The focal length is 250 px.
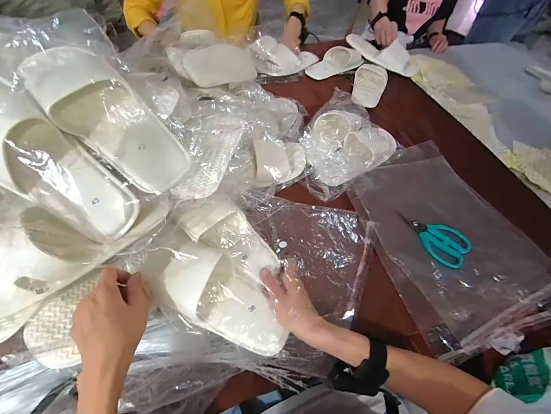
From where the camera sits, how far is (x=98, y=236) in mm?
349

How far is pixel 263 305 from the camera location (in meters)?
0.358

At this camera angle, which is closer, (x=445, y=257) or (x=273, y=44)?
(x=445, y=257)

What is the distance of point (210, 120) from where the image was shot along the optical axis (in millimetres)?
450

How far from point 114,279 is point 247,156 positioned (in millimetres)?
328

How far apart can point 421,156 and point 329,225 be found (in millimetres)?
373

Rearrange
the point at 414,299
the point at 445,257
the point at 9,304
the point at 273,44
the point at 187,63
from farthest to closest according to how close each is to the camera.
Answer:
the point at 273,44 > the point at 187,63 > the point at 445,257 > the point at 414,299 > the point at 9,304

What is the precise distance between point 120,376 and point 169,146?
0.283 meters

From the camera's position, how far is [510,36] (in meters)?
1.573

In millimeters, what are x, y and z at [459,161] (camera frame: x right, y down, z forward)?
(566, -138, 760)

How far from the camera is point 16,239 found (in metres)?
0.299

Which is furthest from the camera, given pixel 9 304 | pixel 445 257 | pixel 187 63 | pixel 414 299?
pixel 187 63

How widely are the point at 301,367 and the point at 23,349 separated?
14.04 inches

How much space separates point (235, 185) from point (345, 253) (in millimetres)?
254

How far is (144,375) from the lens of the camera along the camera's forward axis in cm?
34.5

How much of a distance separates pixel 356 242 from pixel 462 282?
20.8cm

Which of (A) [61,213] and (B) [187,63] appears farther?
(B) [187,63]

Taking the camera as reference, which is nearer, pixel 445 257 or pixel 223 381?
pixel 223 381

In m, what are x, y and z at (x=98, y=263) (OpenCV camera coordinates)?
(-0.243, 0.078, 0.339)

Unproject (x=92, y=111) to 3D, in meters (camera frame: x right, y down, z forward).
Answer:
(-0.254, -0.133, 0.344)

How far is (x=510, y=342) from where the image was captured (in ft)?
2.233

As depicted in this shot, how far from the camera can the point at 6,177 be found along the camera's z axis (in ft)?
0.987

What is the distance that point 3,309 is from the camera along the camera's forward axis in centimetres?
29.5
